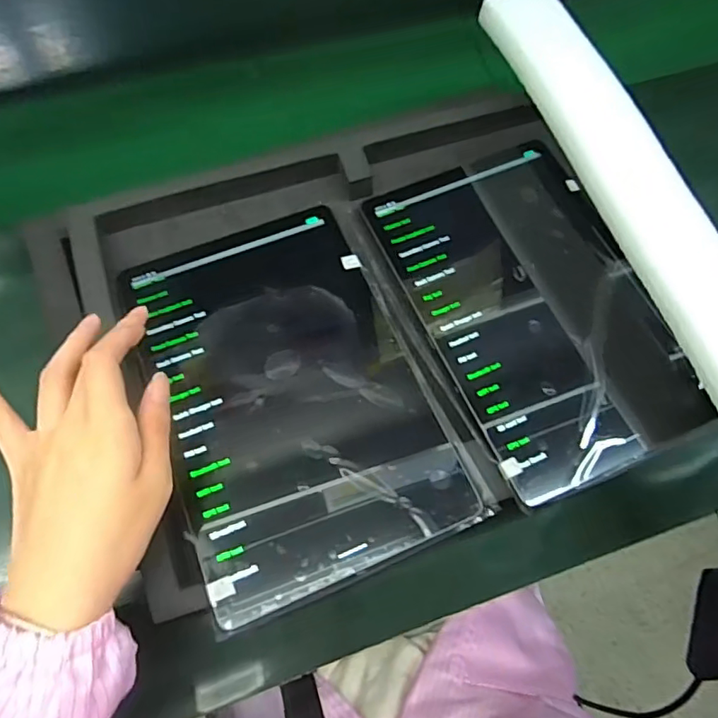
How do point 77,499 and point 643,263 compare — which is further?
point 643,263

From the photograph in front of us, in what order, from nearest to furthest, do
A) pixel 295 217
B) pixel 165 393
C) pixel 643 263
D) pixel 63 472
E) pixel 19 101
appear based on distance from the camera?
pixel 63 472, pixel 165 393, pixel 643 263, pixel 295 217, pixel 19 101

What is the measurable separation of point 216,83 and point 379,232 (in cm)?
24.0

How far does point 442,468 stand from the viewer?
0.344m

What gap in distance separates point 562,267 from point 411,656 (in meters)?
0.361

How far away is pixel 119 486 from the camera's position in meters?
0.269

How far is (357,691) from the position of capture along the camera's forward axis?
1.546ft

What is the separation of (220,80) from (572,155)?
0.333 metres

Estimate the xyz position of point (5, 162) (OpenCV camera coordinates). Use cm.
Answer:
(-29.8, -16.6, 46.0)

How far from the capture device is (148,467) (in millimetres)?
284

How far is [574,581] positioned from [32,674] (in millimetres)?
1104

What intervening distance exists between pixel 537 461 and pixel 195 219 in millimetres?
306

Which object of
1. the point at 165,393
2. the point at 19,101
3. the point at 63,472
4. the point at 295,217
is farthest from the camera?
the point at 19,101

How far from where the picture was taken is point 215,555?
12.51 inches

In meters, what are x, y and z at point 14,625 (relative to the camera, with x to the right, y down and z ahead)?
(-0.155, 0.120, 0.246)

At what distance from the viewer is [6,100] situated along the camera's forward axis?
48.8cm

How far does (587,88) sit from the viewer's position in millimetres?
370

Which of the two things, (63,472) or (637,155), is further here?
(637,155)

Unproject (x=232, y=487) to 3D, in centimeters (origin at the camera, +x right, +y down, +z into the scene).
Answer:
(-13.5, 13.7, 58.3)

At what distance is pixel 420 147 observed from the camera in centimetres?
42.6

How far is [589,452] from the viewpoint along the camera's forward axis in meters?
0.350

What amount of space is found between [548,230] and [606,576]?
94.2cm

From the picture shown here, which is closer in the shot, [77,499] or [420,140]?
[77,499]
